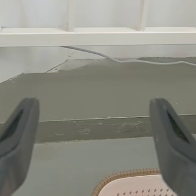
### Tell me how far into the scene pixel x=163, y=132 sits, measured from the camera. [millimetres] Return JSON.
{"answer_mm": 91}

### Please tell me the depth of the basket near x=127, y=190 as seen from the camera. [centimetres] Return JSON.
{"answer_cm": 54.2}

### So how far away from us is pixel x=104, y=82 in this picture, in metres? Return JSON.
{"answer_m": 0.898}

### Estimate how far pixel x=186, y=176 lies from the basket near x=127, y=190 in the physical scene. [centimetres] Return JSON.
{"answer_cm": 49.1}

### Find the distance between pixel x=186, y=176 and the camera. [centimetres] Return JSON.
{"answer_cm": 7.8}

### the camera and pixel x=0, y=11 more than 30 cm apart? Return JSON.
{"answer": true}

